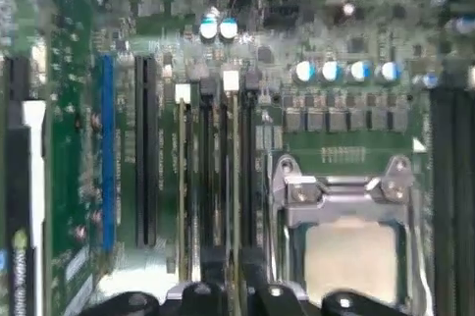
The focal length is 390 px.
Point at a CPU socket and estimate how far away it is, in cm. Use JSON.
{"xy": [343, 231], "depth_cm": 18.2}
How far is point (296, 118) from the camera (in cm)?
18.6
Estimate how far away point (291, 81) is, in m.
0.190
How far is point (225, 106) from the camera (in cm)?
18.5
